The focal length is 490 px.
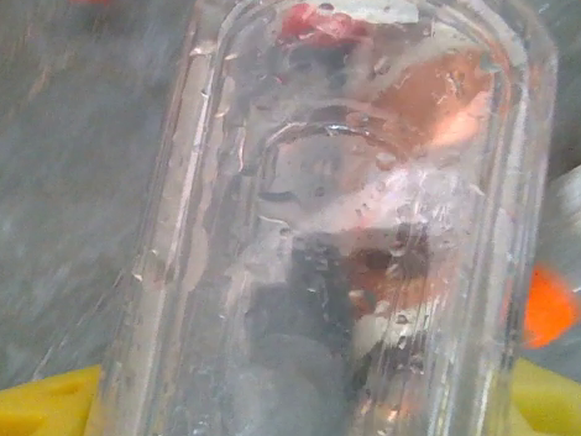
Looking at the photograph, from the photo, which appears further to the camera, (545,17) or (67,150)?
(545,17)

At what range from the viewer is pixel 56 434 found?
0.205ft

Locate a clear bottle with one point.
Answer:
(362, 205)

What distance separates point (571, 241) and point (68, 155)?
22.6 centimetres

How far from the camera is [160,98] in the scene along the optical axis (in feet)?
0.655

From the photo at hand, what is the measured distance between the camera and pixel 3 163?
179mm

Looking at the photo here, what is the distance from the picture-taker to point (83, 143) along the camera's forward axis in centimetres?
18.8

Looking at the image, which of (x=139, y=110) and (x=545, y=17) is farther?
(x=545, y=17)

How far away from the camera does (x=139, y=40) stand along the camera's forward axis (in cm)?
20.2

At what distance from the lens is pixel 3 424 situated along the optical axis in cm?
6.5

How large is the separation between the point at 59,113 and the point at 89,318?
0.271 ft

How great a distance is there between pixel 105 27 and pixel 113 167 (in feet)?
0.206

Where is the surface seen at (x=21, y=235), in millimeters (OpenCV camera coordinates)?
(-102, 7, 177)

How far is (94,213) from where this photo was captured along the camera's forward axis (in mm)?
185

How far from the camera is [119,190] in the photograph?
0.619 ft

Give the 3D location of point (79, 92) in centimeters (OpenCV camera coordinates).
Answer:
(-8.7, -5.2, 19.2)
